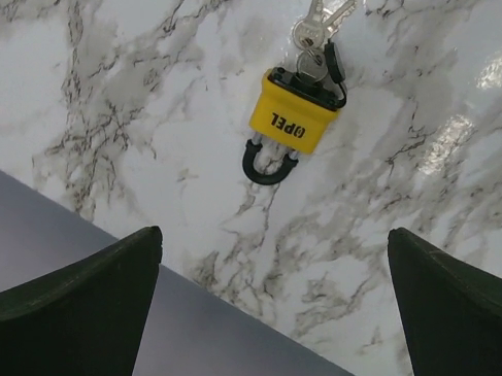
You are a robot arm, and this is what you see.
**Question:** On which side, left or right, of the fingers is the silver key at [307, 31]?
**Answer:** That's right.

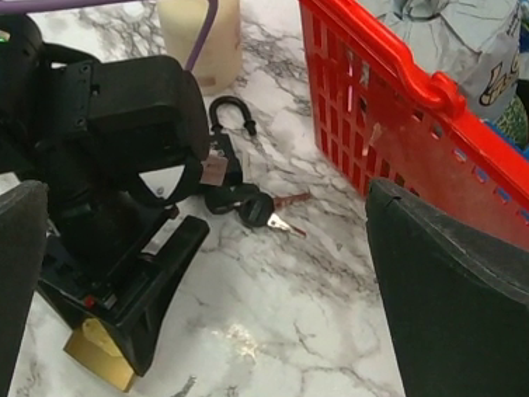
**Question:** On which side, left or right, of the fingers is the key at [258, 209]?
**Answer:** That's right.

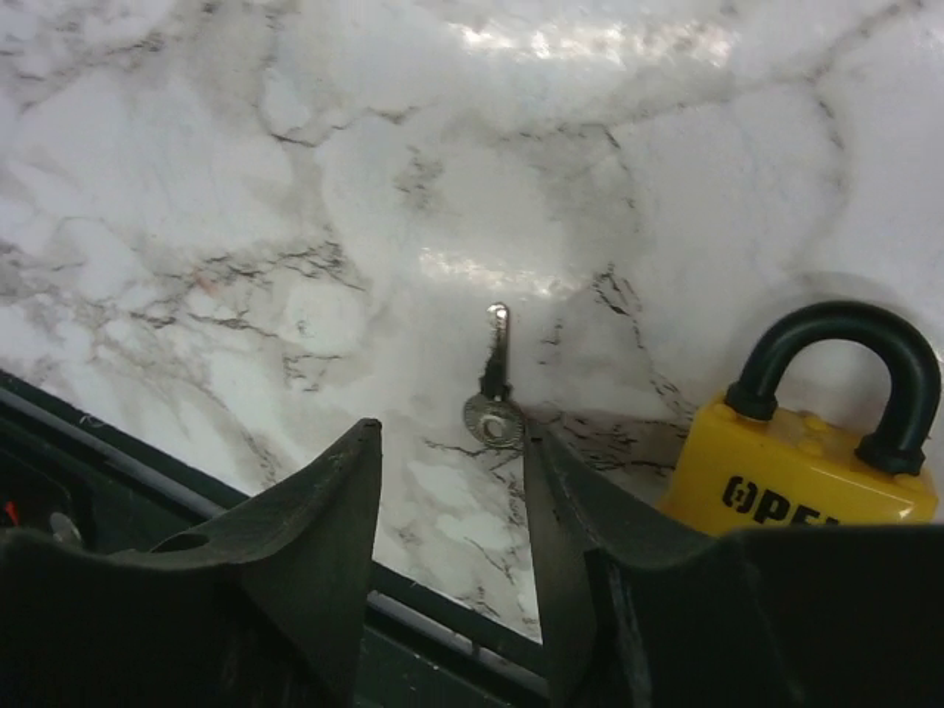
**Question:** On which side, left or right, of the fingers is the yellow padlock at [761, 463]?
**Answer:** That's right.

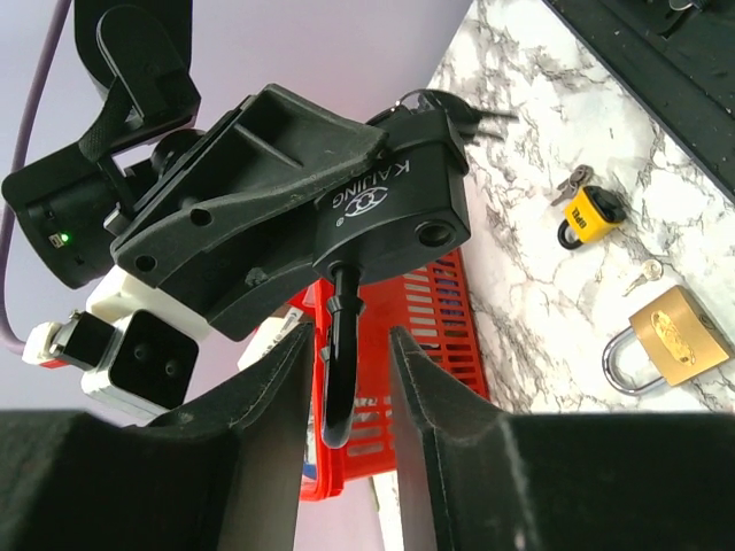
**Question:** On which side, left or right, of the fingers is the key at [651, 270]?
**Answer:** That's right.

